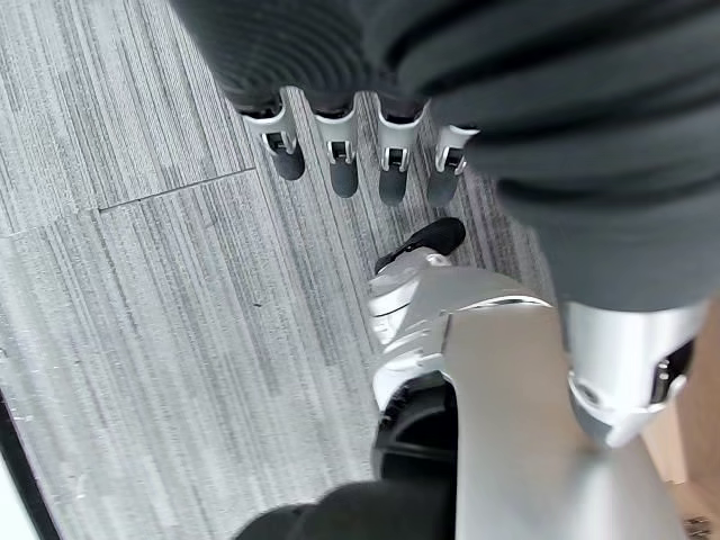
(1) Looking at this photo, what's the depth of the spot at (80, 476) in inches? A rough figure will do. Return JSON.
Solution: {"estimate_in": 29}
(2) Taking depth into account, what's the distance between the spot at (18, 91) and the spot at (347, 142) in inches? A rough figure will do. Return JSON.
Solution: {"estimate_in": 33}
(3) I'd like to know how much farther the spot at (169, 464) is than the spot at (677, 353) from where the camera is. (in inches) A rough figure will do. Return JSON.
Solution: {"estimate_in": 26}
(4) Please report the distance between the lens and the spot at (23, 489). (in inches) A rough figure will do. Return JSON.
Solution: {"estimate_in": 28}
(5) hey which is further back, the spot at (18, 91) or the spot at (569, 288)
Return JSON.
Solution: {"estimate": "spot at (18, 91)"}
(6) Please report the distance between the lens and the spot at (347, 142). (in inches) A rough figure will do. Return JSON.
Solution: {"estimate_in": 7}
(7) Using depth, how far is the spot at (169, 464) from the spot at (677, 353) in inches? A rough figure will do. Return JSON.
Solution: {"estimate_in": 35}
